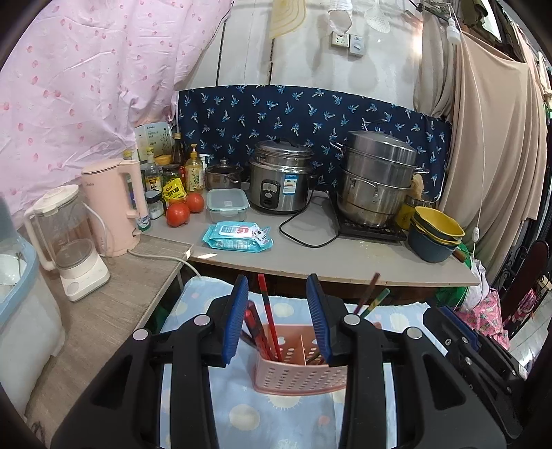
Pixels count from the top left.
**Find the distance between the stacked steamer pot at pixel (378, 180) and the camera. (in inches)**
The stacked steamer pot at pixel (378, 180) sits about 24.7 inches away.

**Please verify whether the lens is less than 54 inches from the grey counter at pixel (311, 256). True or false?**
true

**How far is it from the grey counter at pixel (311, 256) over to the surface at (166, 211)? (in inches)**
That's roughly 19.7 inches.

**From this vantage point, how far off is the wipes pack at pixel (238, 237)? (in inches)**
Its depth is about 23.4 inches.

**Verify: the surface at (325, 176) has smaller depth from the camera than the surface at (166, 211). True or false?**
false

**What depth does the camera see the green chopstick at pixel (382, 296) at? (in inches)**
Looks like 9.9 inches.

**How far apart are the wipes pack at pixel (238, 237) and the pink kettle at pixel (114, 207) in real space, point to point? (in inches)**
Around 14.0 inches, point to point.

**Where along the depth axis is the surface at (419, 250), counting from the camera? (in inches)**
About 25.8 inches.

